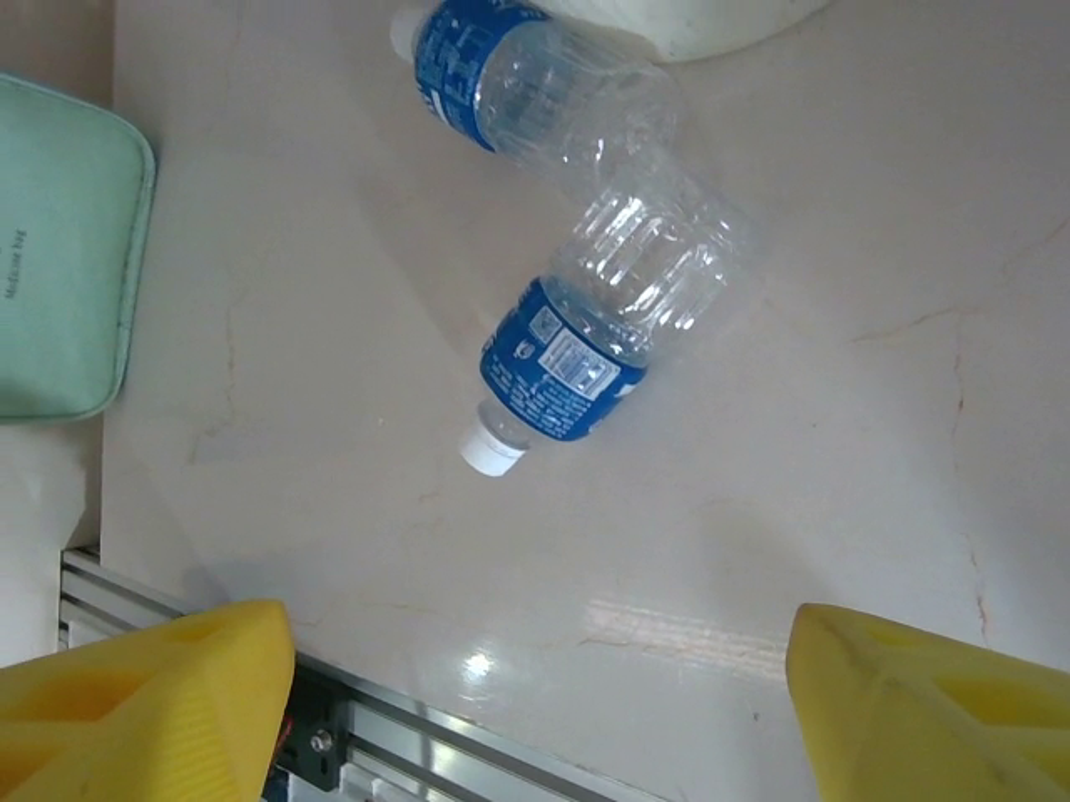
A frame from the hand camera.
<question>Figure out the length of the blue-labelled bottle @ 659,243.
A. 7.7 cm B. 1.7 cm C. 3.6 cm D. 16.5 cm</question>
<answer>D.</answer>
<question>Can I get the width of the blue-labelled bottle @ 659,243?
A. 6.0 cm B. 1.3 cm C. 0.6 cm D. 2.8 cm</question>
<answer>A.</answer>
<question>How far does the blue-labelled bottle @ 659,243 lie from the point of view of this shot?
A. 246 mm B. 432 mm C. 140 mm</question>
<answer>A.</answer>
